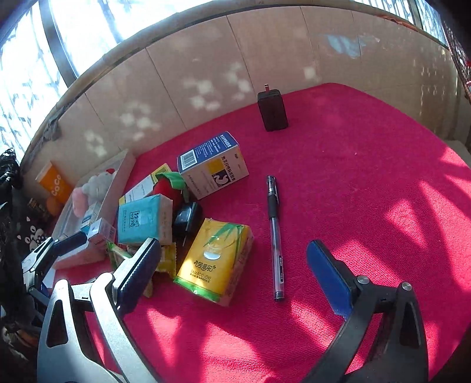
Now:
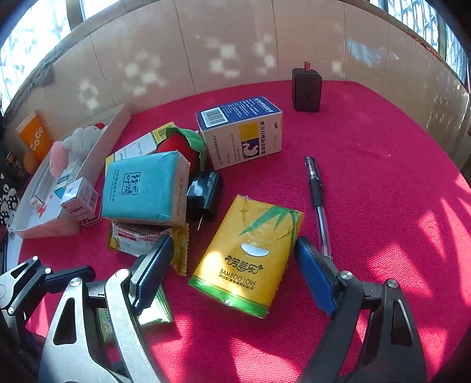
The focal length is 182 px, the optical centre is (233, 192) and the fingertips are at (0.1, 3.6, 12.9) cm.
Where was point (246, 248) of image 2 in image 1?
[206, 255]
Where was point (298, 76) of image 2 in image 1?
[260, 100]
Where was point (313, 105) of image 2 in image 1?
[280, 123]
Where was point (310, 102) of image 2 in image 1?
[276, 120]
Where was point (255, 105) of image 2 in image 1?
[219, 142]
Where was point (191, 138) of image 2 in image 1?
[174, 180]
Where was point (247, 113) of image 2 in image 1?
[211, 151]
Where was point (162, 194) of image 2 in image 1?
[152, 224]
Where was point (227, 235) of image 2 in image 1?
[196, 247]
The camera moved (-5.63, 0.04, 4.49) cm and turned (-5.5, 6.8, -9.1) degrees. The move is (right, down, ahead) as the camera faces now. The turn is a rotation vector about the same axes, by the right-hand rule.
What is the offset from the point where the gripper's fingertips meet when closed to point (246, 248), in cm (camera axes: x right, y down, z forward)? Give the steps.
Match in image 1: (206, 255)
Lens distortion: small
Without the rotation = (206, 255) rotated by (5.5, -6.8, 9.1) degrees = (176, 231)
Shift in x = 176 - 246 = -70 px
Pixels from centre = 176 - 233 = -57 px
Depth = (focal length * move right - pixels from centre * move ahead) / shift = (182 * (-5.63) - (-57) * 4.49) / (-70) = (-1024.66 - (-255.93)) / (-70) = -768.73 / (-70) = 11.0 cm
Right of the camera = (x - centre x) * depth / focal length = (246 - 233) * 11.0 / 182 = 0.8 cm
Down from the camera = (y - centre y) * depth / focal length = (248 - 192) * 11.0 / 182 = 3.4 cm
From the fingertips = (right, down, depth) - fingertips = (0.8, 3.4, 11.0) - (0.1, 3.6, 12.9) = (0.7, -0.2, -1.9) cm
If I closed now, would that point be between the fingertips? yes
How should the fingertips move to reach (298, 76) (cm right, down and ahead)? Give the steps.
Match in image 1: (260, 100)
Lens distortion: too large to triangulate
Depth by eye: about 21.0 cm
Right of the camera: about 9.4 cm
Down from the camera: about -16.7 cm
From the fingertips = (right, down, depth) - fingertips = (9.4, -16.7, 21.0) - (0.1, 3.6, 12.9) = (9.3, -20.3, 8.1) cm
If I closed now, would that point be between the fingertips? no
